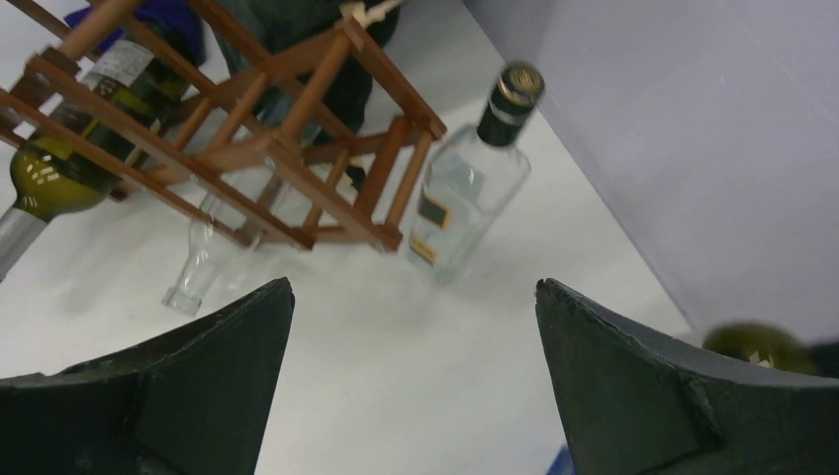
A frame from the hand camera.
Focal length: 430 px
how far do the fingers have to go forward to get to the rack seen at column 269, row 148
Answer in cm. Format: JSON -> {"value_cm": 12.4}
Measure the sideways offset of the rack from the jaws. Answer in cm. Format: JSON Use signs: + is right. -> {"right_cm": -8.8}
How much farther forward along the approach axis is the bottle seen at column 479, row 167 than the fingertips in cm? Format: JSON -> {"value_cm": 15.3}
The bottle seen at column 479, row 167 - right of the hand or not? Format: JSON -> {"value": true}
